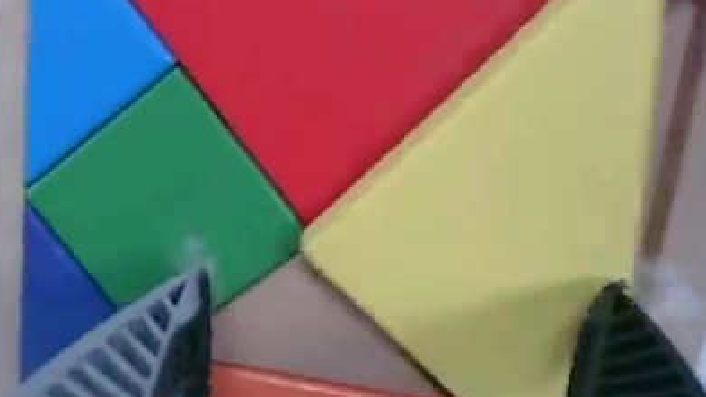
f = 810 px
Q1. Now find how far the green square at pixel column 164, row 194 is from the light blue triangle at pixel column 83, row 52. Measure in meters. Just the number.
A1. 0.026

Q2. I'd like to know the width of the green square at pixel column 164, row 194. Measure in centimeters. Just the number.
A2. 3.4

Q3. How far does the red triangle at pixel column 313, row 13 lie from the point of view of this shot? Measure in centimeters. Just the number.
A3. 12.4

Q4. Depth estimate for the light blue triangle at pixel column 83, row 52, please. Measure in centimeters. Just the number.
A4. 13.0

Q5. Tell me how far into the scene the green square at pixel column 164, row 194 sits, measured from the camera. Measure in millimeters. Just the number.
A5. 133

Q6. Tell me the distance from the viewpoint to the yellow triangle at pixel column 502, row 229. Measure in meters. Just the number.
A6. 0.124

